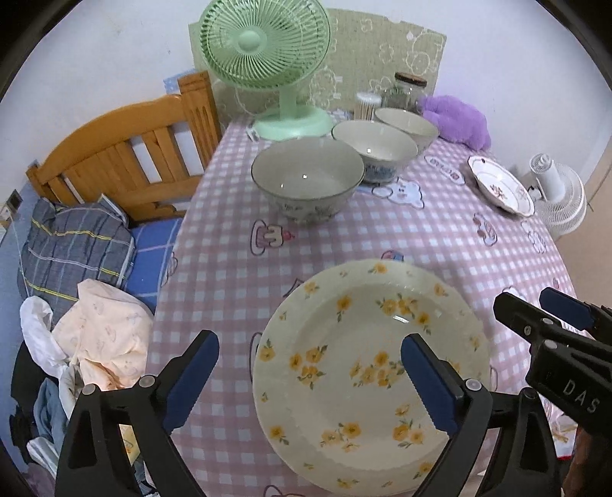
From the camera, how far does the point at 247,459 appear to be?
0.150 meters

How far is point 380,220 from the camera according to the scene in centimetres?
29.0

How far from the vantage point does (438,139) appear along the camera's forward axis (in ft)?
1.445

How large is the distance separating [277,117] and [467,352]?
19.79 inches

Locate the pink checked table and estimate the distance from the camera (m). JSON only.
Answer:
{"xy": [440, 237], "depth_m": 0.279}

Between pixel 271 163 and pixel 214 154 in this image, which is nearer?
pixel 271 163

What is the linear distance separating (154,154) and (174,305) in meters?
0.555

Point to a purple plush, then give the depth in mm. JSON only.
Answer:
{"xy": [459, 122], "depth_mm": 395}

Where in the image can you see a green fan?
[267,57]

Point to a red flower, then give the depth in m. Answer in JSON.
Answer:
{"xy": [497, 190], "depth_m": 0.344}

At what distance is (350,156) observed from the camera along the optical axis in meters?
0.252

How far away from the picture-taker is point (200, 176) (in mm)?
620

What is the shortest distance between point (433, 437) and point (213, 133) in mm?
680

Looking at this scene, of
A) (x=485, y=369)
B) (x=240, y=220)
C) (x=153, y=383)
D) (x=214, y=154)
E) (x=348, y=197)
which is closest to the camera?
(x=153, y=383)

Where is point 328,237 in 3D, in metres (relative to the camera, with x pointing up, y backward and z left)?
(0.035, -0.275, -0.024)

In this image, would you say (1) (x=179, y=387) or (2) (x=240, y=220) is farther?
(2) (x=240, y=220)

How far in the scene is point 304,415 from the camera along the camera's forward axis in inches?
5.95

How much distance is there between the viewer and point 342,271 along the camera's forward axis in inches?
7.97

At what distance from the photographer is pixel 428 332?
192 mm

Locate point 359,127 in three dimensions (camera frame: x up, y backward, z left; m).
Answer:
(0.218, -0.314, -0.080)

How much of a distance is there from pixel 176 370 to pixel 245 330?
14.4 cm
